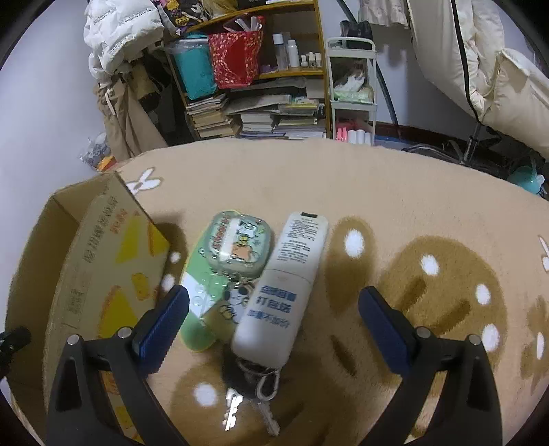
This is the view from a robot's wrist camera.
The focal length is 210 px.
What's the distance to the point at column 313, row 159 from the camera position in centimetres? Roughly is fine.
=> 28 centimeters
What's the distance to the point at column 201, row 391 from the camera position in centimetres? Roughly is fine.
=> 13 centimeters
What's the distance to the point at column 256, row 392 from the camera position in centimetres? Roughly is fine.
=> 12 centimeters
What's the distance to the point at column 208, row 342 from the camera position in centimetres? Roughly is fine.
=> 15 centimeters
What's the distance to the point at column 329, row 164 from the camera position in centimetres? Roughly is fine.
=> 27 centimeters
